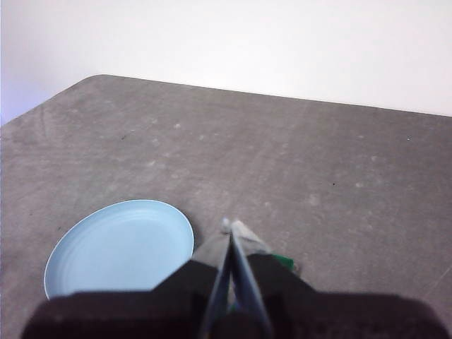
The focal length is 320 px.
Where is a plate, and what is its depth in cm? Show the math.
Location: (119, 247)
Edge pixels: (52, 252), (194, 240)
Span in the image = sqrt((194 - 52)**2 + (252 - 240)**2) = 143 px
True span ~ 19.4 cm
Depth = focal length * true span / span in the image = 320 * 19.4 / 143 = 43.4 cm
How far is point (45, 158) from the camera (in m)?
0.682
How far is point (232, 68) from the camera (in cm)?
83.4
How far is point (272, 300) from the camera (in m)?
0.068
